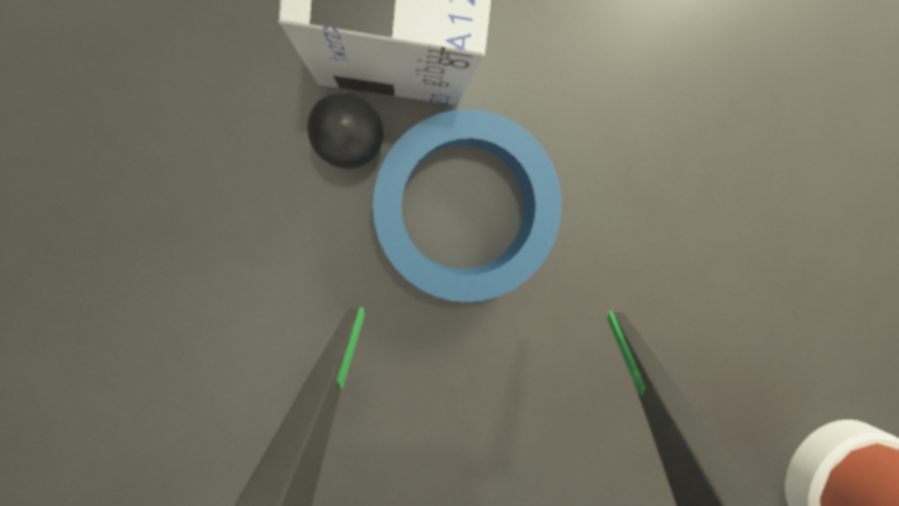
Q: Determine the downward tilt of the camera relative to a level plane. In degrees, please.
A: 81
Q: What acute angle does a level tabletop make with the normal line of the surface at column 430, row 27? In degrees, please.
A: 90
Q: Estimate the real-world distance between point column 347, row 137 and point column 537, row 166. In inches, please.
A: 4.1
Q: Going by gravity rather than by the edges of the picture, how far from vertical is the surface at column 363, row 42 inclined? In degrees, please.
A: 1
